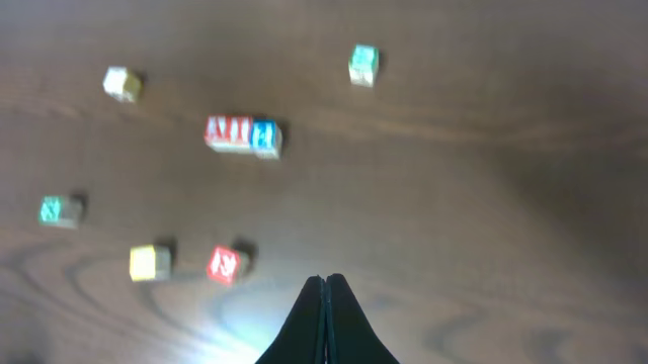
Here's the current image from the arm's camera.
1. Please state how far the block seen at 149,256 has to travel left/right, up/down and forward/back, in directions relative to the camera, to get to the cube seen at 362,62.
242 millimeters right, 224 millimeters up, 19 millimeters forward
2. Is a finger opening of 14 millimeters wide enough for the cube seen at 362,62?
no
